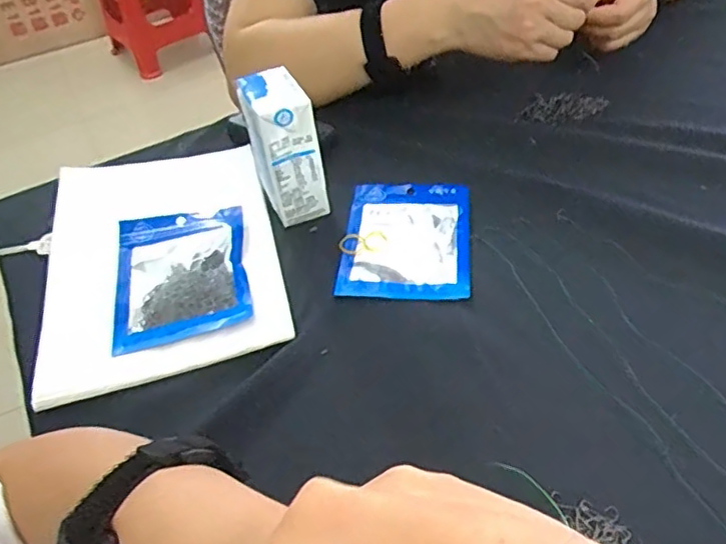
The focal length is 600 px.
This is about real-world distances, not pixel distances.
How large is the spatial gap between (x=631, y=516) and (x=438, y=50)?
1.392ft

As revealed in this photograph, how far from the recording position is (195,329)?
1.370 feet

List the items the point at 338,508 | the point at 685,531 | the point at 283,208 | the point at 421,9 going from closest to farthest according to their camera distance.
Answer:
the point at 338,508 < the point at 685,531 < the point at 283,208 < the point at 421,9

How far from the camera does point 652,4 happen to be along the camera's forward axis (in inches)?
22.01

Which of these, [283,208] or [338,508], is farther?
[283,208]

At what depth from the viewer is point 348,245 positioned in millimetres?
470

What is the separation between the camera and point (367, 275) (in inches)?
17.73

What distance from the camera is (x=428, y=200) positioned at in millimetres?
496

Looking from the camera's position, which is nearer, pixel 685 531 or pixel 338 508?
pixel 338 508

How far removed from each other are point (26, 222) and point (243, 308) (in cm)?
24.5

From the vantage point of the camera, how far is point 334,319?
16.51 inches

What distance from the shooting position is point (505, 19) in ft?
1.66

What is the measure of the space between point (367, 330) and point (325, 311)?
0.04m

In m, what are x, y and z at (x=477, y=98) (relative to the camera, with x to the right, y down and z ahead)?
(0.112, -0.170, 0.579)

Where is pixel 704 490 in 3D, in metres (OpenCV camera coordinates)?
(0.182, 0.117, 0.310)

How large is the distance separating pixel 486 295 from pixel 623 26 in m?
0.33

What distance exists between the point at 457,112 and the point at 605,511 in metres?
0.39

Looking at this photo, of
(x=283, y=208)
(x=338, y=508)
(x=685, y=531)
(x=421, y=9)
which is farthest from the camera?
(x=421, y=9)

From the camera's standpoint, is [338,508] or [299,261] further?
[299,261]

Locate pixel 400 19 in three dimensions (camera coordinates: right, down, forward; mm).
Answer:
(34, -232, 548)

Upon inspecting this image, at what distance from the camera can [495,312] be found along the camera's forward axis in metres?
0.41

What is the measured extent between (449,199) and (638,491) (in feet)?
0.88

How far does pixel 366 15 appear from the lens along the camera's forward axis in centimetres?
55.4
